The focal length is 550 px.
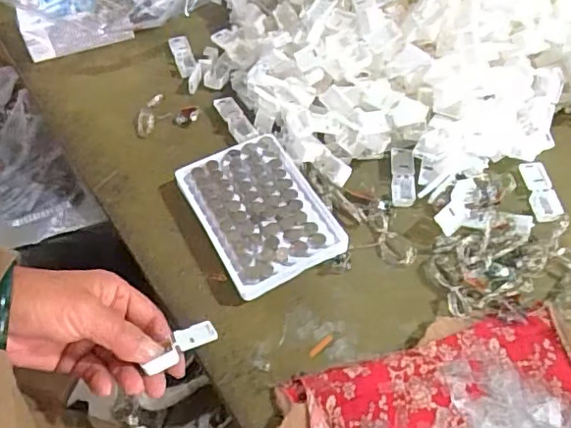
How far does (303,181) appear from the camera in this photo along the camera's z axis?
1.517ft

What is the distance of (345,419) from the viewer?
36.4 centimetres

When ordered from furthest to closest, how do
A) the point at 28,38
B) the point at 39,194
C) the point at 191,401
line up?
the point at 39,194 > the point at 191,401 > the point at 28,38

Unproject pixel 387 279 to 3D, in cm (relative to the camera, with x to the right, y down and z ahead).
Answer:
(7.9, 5.1, 43.6)

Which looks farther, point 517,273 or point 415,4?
point 415,4

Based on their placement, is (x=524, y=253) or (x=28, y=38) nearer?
(x=524, y=253)

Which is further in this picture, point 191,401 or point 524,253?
point 191,401

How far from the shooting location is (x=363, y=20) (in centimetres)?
47.4

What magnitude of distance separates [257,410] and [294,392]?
0.092 feet

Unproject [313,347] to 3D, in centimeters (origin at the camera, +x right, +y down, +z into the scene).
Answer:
(2.0, 9.7, 40.5)

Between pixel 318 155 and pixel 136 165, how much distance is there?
0.163m

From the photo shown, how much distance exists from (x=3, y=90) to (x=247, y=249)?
3.610 feet

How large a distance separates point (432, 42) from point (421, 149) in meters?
0.098

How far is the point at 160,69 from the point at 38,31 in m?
0.119

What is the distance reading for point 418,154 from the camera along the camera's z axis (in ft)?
1.534

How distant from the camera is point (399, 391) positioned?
1.227ft

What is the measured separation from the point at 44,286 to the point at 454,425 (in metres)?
0.282

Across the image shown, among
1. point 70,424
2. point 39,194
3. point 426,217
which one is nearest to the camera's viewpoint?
point 70,424

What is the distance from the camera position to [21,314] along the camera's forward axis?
33.7 centimetres

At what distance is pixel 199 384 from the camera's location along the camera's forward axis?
1001mm

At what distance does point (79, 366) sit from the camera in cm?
37.9

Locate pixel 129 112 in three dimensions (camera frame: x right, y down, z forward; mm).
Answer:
(-149, -97, 519)

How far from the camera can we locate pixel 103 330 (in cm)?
35.4
